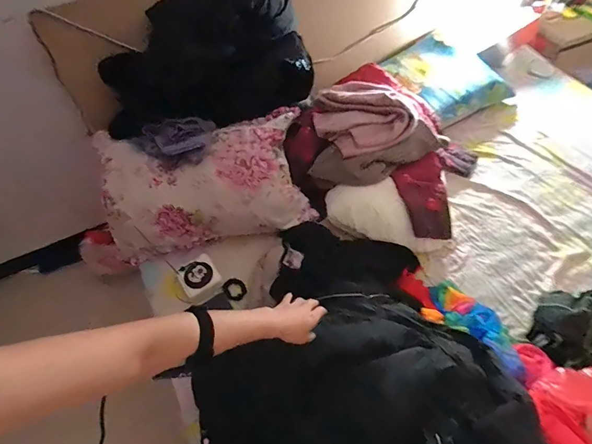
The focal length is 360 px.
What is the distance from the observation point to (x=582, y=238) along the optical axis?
3.660 ft

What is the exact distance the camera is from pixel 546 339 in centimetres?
86.3

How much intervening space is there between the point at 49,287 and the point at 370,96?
1467mm

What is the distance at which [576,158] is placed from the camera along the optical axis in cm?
131.0

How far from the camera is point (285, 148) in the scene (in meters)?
1.129

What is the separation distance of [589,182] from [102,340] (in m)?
1.497

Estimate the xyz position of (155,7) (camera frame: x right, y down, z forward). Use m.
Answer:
(-0.401, -0.612, 1.003)

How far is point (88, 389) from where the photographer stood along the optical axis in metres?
0.308

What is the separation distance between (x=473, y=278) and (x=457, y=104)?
674 millimetres

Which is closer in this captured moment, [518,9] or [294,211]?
[294,211]

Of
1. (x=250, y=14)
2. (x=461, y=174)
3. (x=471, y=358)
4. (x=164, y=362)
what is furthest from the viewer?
(x=461, y=174)

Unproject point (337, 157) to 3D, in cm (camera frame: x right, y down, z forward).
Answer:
(12.9, -20.4, 113.2)

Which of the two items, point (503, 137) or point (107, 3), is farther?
point (503, 137)

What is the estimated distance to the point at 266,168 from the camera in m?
1.035

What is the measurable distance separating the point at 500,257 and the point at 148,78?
3.824 ft

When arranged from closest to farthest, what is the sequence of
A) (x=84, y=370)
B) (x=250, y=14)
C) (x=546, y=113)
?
(x=84, y=370) → (x=250, y=14) → (x=546, y=113)

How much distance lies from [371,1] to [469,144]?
2.178 ft

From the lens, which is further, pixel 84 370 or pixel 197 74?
pixel 197 74

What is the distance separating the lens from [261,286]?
97.1 cm

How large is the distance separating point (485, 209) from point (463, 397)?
0.730 meters

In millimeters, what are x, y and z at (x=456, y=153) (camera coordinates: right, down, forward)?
(579, -249, 1317)

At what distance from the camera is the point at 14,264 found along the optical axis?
1.603 m

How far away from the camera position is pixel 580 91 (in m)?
1.500
